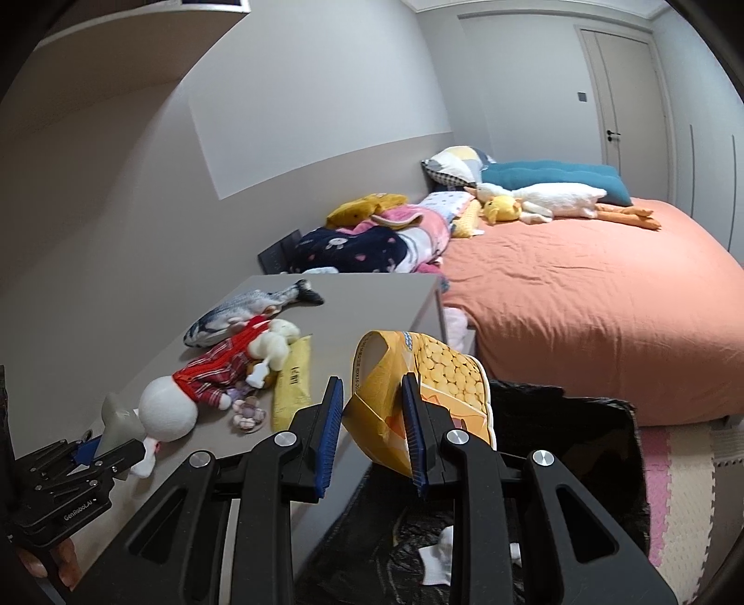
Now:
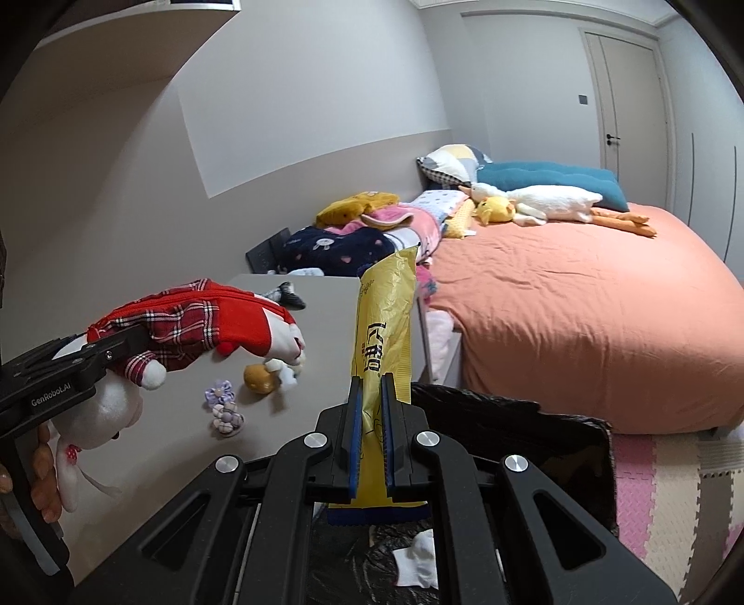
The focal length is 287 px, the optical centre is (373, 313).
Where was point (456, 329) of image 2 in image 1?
[470, 326]
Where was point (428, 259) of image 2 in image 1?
[438, 259]
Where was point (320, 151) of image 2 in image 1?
[328, 154]
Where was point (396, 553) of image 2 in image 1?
[422, 551]
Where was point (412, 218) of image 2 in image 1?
[421, 217]
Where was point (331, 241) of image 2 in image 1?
[344, 240]
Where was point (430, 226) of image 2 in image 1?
[439, 225]
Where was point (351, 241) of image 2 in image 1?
[364, 239]
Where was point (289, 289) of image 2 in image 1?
[306, 285]
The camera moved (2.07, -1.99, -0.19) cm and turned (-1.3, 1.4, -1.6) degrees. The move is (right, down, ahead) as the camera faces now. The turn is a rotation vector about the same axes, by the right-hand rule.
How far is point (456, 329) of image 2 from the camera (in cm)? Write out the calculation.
Match in image 1: (470, 326)
Lens distortion: small
With the camera's turn undone = (470, 326) rotated by (1.3, -1.4, 1.6) degrees = (462, 322)
Shift in y = 322 - 329 = -7 px, too small to triangulate
Estimated depth ≈ 80.6 cm
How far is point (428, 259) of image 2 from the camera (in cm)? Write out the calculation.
Match in image 1: (438, 259)
Lens distortion: small
With the camera's turn undone = (438, 259) rotated by (1.3, -1.4, 1.6) degrees = (433, 254)
Shift in x = 433 - 428 = 5 px, too small to triangulate
Estimated depth ≈ 105.2 cm
